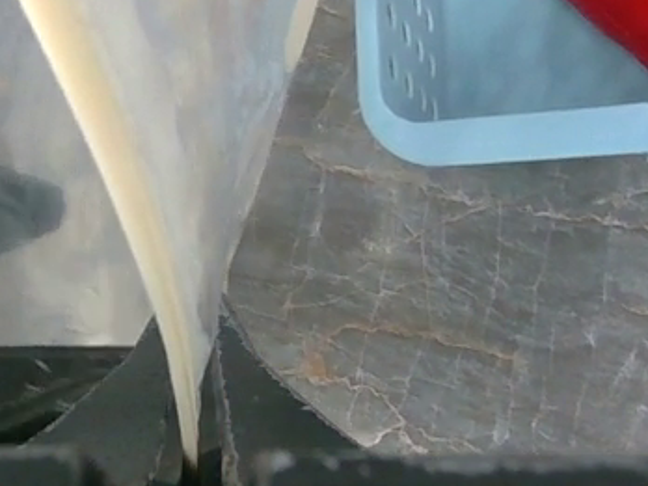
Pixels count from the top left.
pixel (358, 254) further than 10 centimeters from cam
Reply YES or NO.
YES
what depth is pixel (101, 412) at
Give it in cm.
8.6 centimeters
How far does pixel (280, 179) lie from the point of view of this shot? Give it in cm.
30.0 centimeters
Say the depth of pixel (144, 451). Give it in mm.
75 millimeters
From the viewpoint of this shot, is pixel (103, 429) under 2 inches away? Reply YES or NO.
NO
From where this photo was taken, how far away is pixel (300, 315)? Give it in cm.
29.3 centimeters
